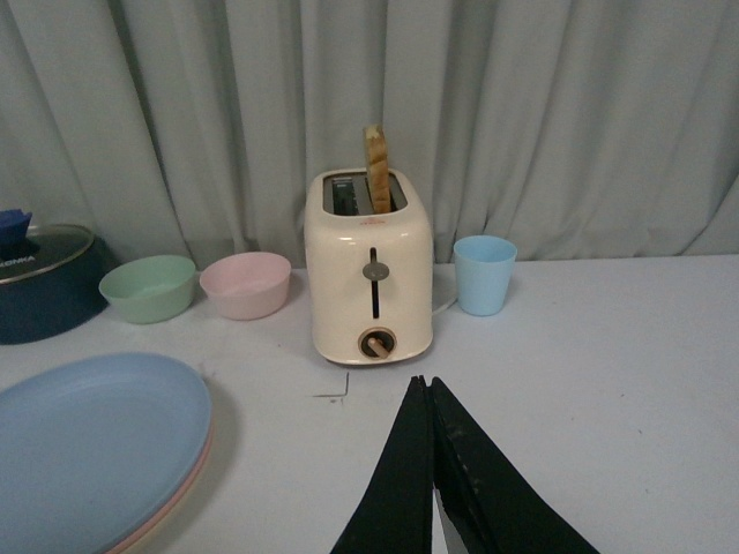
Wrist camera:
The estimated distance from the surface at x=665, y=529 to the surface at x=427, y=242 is 30.0 centimeters.
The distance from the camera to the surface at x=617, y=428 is 42.7 centimeters.
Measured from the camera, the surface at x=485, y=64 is 54.1 centimeters away.
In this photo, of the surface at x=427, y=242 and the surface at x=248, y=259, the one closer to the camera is the surface at x=427, y=242.
